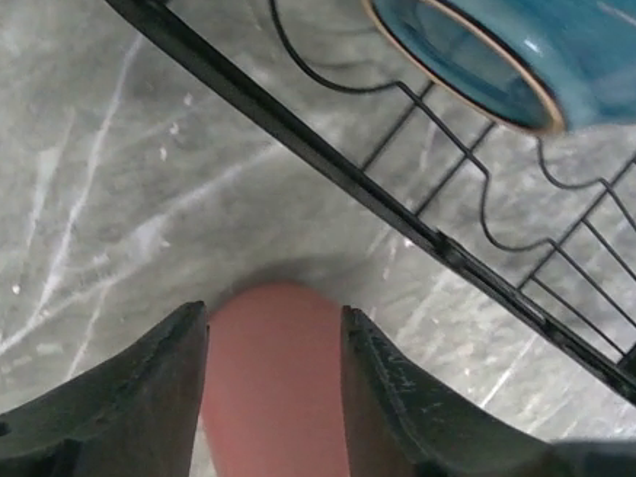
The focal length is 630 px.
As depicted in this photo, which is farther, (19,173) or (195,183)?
(195,183)

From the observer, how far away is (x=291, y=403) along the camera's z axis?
7.77 inches

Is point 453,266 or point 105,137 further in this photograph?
point 453,266

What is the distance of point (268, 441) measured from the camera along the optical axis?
192 millimetres

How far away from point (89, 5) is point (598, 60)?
5.23 inches

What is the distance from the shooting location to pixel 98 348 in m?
0.23

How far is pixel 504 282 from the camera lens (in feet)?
1.10

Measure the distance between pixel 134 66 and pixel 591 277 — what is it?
296mm

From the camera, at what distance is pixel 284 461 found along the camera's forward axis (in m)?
0.18

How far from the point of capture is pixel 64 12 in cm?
17.2

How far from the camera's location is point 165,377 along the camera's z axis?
0.10 metres

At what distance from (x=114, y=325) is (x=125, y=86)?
0.09 m

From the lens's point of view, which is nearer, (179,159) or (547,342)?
(179,159)

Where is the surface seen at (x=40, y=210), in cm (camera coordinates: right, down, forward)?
(-8.9, -0.9, 19.8)

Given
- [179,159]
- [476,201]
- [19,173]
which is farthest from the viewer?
[476,201]

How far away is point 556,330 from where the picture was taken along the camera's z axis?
38.6 cm

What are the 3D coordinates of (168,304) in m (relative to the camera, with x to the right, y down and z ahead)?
(-0.058, 0.026, 0.240)

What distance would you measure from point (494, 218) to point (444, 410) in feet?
0.77

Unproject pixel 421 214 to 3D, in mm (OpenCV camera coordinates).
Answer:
(46, -11, 281)

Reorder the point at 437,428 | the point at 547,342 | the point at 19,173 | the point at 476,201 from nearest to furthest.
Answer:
the point at 437,428, the point at 19,173, the point at 476,201, the point at 547,342

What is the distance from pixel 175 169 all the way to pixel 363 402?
13.8 cm

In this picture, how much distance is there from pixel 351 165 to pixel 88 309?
0.11 meters

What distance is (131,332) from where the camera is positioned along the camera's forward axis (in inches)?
9.39
